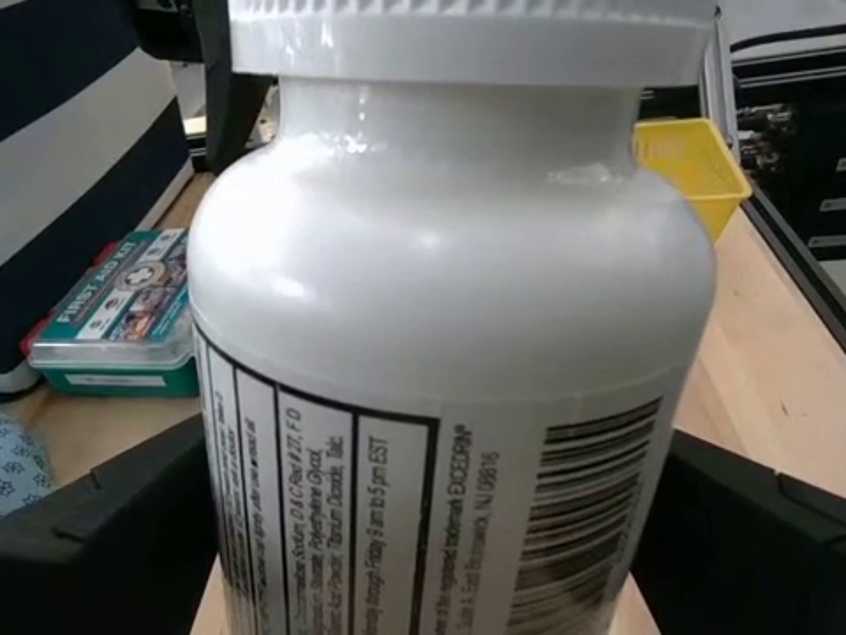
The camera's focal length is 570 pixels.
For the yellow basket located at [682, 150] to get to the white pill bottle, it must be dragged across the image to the left.
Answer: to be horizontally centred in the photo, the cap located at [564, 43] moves left.
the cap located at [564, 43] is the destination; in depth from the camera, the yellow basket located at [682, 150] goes closer
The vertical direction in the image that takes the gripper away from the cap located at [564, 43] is down.
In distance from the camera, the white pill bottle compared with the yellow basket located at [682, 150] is closer.
